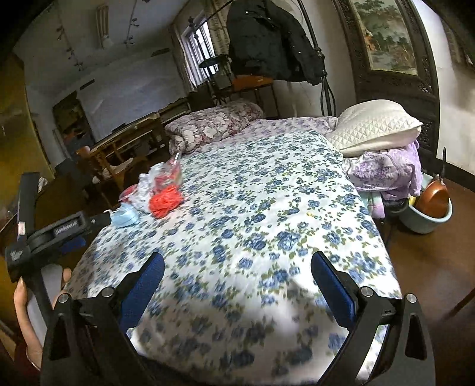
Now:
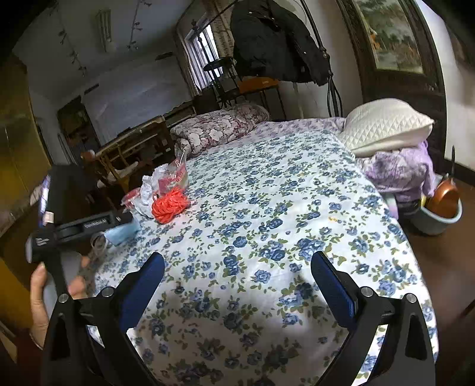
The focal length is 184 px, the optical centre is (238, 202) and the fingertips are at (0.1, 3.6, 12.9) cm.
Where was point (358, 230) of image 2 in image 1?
[332, 225]
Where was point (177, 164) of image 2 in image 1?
[172, 163]
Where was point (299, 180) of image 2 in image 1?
[284, 179]
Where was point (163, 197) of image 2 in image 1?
[159, 194]
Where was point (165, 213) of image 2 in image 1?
[161, 208]
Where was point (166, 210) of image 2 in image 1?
[162, 206]
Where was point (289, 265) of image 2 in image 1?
[268, 254]
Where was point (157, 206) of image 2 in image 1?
[153, 202]
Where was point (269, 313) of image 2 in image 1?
[250, 293]
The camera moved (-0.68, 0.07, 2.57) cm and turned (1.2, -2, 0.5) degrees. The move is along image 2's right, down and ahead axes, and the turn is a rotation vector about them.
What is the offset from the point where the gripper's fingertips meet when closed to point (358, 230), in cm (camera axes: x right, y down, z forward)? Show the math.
Match in image 1: (332, 225)
Lens distortion: too large to triangulate
Estimated depth ≈ 14.3 cm
Right of the camera ≈ 11.2 cm
Down from the camera ≈ 2.6 cm
Offset = (right, down, depth) − fingertips = (11.2, 2.6, 14.3) − (0.1, 3.6, 12.9) = (11.1, -1.0, 1.4) cm
If I closed now, would that point be between the fingertips? no
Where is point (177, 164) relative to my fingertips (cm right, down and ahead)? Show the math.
Match in image 1: (172, 163)
Lens distortion: small
Corrected for the turn = (172, 163) rotated by (-1.2, 2, -0.5) degrees = (179, 168)
Shift in y = 168 − 164 = 4 px, too small to triangulate
Estimated depth ≈ 29.8 cm
Right of the camera ≈ -10.3 cm
Down from the camera ≈ -6.5 cm
Offset = (right, down, depth) − fingertips = (-10.3, -6.5, 29.8) − (0.1, 3.6, 12.9) = (-10.4, -10.1, 16.9) cm
If I closed now, would that point be between the fingertips? no
